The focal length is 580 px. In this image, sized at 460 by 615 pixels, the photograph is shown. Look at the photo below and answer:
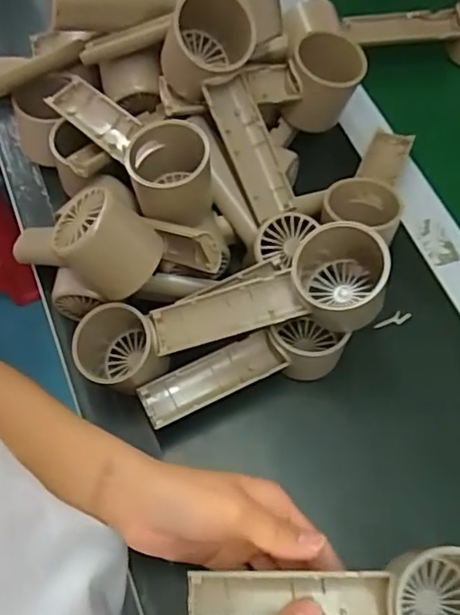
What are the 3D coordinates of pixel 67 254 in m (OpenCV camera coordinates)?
(-0.104, -0.033, 0.369)

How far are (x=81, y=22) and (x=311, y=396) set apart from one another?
13.36 inches

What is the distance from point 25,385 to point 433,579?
0.286 m

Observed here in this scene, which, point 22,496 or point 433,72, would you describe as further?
point 433,72

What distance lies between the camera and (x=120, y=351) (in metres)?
0.447

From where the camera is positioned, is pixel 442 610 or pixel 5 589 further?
pixel 442 610

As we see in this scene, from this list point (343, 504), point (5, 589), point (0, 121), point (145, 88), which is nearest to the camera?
point (5, 589)

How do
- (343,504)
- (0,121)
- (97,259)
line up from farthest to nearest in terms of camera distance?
(0,121) → (343,504) → (97,259)

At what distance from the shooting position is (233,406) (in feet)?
1.434

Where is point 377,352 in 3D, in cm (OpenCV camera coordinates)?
(11.2, 3.6, 44.4)

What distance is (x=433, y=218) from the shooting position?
0.510 m

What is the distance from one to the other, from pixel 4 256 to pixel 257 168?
37.09 inches

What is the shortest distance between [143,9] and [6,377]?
0.301 meters

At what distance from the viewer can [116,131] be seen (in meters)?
0.453

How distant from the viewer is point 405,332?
1.498 ft

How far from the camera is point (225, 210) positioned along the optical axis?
45.3cm

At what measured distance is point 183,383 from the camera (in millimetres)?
417

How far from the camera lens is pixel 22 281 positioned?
1.279 m

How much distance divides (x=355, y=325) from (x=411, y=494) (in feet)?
0.419

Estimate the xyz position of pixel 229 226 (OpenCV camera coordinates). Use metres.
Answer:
(-0.001, -0.062, 0.465)

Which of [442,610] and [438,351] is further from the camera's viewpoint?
[438,351]

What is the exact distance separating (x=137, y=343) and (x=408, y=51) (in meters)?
0.389

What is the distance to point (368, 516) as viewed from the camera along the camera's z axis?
40.1 centimetres
